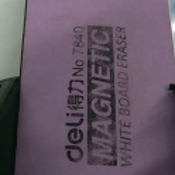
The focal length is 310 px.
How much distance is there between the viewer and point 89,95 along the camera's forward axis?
0.287ft

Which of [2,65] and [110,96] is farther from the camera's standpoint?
[2,65]

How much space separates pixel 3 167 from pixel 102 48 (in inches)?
1.76

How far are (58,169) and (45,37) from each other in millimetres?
40

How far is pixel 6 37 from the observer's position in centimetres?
13.8

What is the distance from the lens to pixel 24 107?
0.085m

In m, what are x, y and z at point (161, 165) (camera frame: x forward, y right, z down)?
(0.083, 0.020, 0.021)

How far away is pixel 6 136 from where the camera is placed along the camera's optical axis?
7.5cm

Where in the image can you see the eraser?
[100,112]

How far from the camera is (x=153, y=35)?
9.7cm

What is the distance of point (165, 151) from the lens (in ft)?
0.278

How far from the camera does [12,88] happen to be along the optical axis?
0.086 m

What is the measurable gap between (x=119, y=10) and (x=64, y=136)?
0.044m

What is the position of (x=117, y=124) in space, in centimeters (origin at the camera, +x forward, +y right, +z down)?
(8.6, 0.8, 1.0)

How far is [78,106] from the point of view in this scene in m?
0.086

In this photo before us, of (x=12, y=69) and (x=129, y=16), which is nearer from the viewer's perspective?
(x=129, y=16)

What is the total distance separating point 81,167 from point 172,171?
0.025 meters
